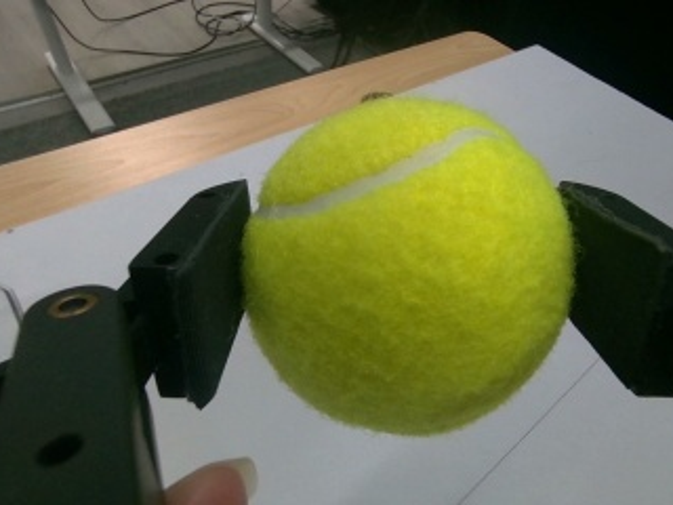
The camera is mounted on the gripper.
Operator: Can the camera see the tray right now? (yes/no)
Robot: no
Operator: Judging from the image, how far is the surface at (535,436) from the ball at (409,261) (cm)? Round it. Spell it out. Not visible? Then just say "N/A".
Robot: twenty-three centimetres
